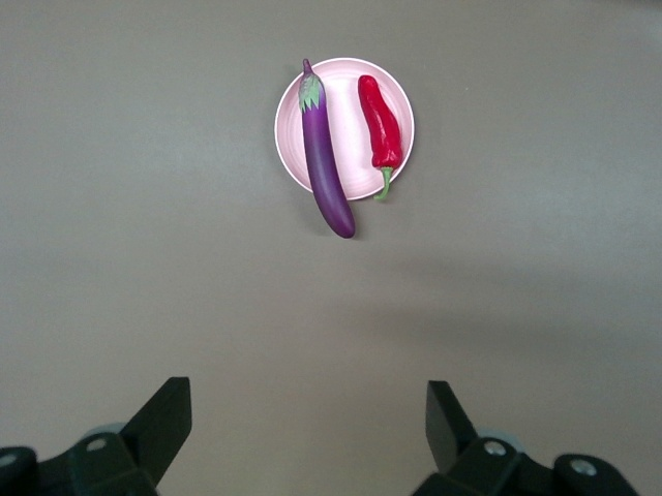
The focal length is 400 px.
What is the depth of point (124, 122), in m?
0.60
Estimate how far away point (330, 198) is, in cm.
54.2
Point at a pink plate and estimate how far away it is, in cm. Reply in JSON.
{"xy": [362, 180], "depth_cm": 59.1}
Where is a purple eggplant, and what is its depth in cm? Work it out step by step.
Position in the image: (323, 173)
Edge pixels: (303, 72), (339, 234)
Span in pixels = sqrt((339 - 303)^2 + (234 - 72)^2) = 166 px
Real span ≈ 23.0 cm
Distance from the camera = focal length * real span / span in pixels = 400 * 23.0 / 166 = 55.4 cm
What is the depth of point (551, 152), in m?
0.59
